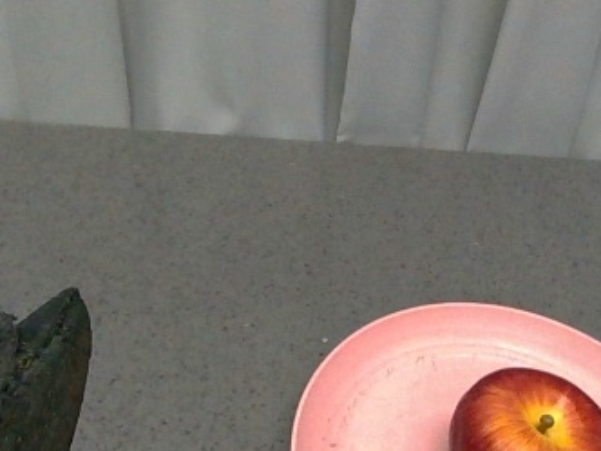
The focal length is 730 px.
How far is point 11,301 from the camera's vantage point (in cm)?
50.0

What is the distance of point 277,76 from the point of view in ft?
2.15

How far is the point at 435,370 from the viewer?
0.46 m

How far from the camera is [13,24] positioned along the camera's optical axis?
63.7 centimetres

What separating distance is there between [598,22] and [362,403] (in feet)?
1.29

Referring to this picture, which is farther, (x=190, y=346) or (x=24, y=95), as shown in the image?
(x=24, y=95)

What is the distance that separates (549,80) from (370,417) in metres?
0.37

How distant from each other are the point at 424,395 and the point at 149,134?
374 millimetres

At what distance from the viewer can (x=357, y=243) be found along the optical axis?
22.48 inches

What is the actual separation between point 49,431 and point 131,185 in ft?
1.78

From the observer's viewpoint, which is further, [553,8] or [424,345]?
[553,8]

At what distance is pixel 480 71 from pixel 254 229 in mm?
257

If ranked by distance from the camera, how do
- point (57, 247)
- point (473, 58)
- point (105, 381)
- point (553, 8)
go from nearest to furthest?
point (105, 381) → point (57, 247) → point (553, 8) → point (473, 58)

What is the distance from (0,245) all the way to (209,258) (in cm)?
15.5

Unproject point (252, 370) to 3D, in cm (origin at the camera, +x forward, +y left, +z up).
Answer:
(46.0, 3.0, -9.0)

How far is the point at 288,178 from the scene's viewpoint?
639 millimetres

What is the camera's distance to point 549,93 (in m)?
0.65

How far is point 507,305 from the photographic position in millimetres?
523

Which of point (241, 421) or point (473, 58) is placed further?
point (473, 58)

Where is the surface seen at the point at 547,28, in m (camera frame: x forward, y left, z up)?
(0.608, -0.213, 0.170)

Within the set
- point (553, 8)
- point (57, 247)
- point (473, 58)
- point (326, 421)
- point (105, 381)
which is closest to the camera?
point (326, 421)

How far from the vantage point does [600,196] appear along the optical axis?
64.6 cm

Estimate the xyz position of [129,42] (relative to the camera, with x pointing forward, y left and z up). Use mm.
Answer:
(654, 156, 167)
